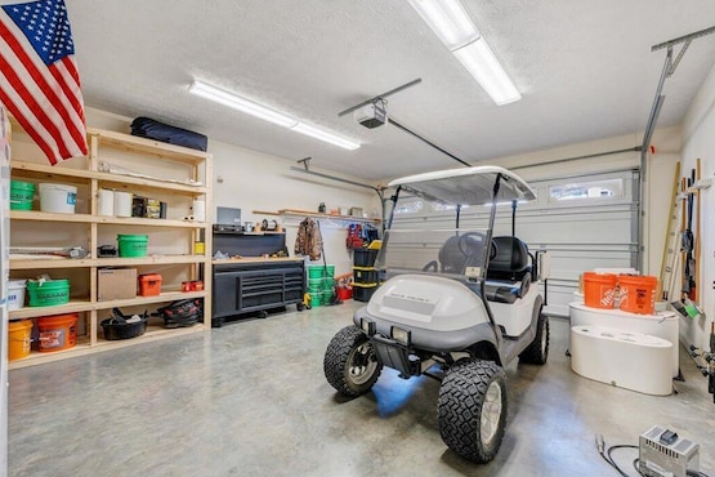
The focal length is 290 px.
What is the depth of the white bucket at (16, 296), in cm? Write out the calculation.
Edge pixels: (17, 279), (15, 309)
Actual size ≈ 35.3 cm
Size in pixels = √((17 - 15)² + (309 - 279)²) = 30 px
Distance = focal length × actual size / size in pixels = 290 × 35.3 / 30 = 341.2 cm
